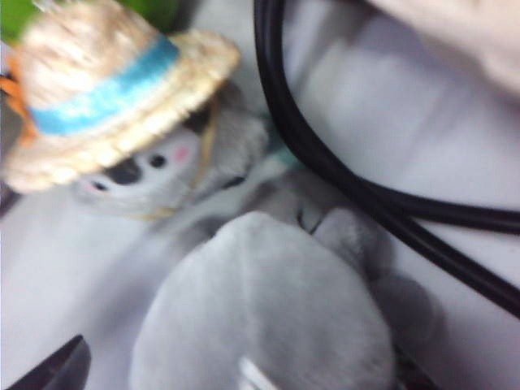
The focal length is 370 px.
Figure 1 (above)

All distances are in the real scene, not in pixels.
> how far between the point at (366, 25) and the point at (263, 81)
49 millimeters
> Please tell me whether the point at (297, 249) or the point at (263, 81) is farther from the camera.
the point at (263, 81)
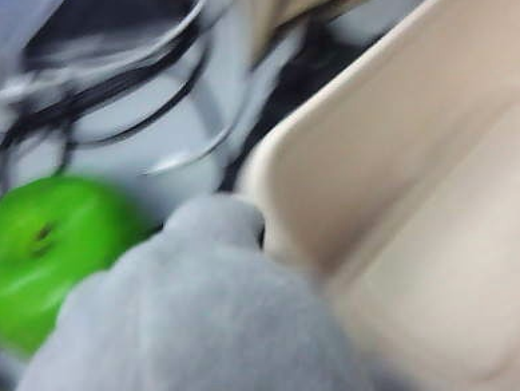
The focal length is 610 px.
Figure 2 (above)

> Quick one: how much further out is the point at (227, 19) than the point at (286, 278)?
278 millimeters
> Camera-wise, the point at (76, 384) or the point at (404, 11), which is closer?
the point at (76, 384)
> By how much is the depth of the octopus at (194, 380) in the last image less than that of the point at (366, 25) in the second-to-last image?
69 millimeters
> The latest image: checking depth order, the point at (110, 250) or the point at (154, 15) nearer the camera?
the point at (110, 250)
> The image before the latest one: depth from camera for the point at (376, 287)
117 millimeters
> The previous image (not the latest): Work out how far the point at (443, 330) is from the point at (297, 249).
64 millimeters
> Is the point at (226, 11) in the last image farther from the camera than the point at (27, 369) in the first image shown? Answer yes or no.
yes
